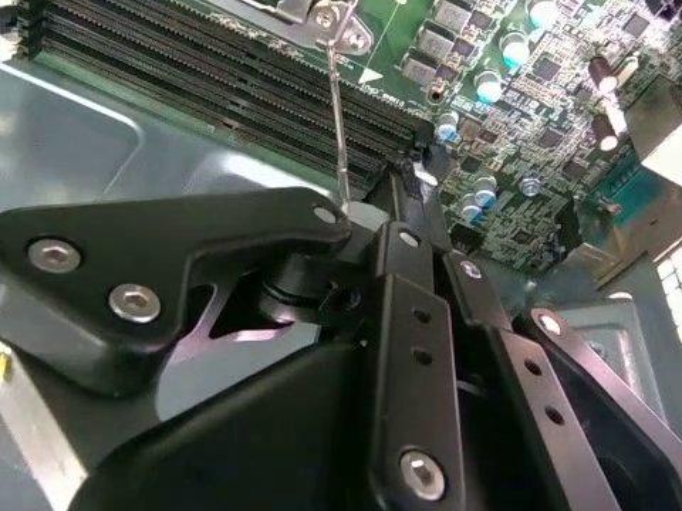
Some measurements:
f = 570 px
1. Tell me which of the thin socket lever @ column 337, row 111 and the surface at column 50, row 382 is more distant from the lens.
The thin socket lever @ column 337, row 111
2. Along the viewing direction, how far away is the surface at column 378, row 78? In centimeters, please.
~19.1 cm
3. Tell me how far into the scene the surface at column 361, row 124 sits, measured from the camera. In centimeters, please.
~20.3 cm
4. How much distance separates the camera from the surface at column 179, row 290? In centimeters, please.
~7.9 cm
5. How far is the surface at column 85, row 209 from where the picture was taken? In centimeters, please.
~8.4 cm
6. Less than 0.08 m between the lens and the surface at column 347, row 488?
Yes
